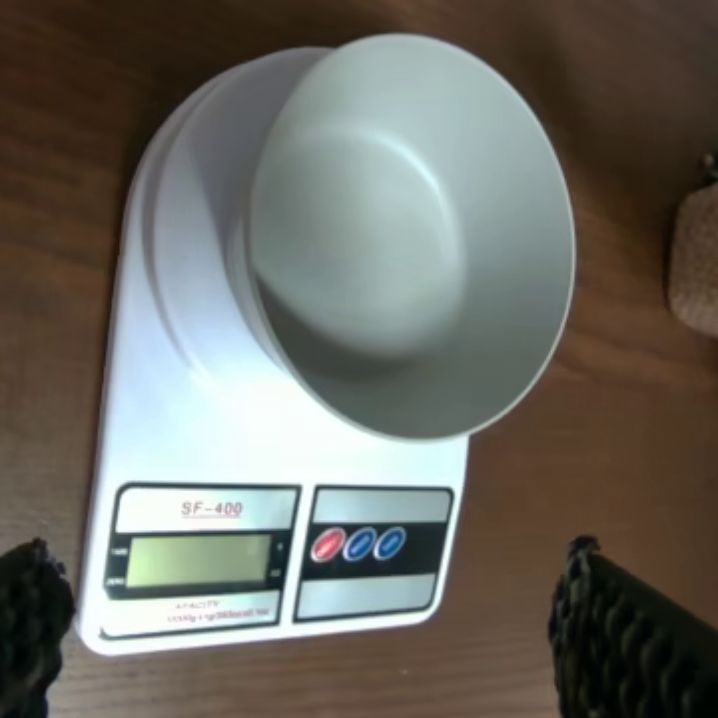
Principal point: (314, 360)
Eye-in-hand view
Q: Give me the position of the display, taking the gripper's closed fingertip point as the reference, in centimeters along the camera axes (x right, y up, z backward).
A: (-4.9, -3.5, -12.9)
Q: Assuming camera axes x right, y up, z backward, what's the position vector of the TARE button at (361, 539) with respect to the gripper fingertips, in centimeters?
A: (1.9, -3.8, -16.4)
